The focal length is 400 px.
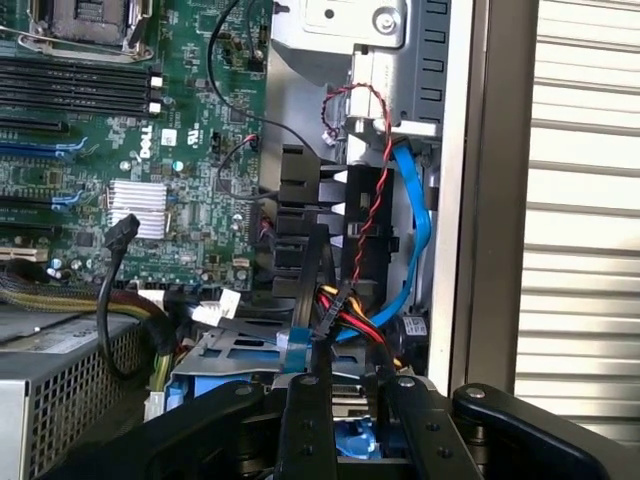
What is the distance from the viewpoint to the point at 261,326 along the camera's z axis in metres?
0.265

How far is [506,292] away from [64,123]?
0.340 m

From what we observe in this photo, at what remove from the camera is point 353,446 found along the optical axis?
21.4cm

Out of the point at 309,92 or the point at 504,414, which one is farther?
the point at 309,92

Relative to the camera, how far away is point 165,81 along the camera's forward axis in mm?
323

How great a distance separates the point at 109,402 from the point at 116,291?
0.250 feet

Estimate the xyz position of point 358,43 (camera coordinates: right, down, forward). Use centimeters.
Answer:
(2.5, -13.0, 25.3)

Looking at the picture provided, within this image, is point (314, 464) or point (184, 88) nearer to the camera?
point (314, 464)

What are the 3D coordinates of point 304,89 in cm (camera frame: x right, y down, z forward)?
(-1.3, -13.5, 34.3)

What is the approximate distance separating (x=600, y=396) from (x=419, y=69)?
14.32 inches

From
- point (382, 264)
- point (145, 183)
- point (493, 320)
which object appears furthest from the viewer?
point (145, 183)

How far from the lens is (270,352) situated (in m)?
0.242

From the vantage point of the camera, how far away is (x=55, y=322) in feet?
0.891

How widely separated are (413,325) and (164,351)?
160mm

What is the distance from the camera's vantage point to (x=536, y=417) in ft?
0.306

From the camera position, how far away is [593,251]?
15.06 inches

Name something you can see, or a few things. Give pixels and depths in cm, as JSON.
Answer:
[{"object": "disk", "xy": [352, 444], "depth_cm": 21.4}]

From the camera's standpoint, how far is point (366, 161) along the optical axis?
0.837ft
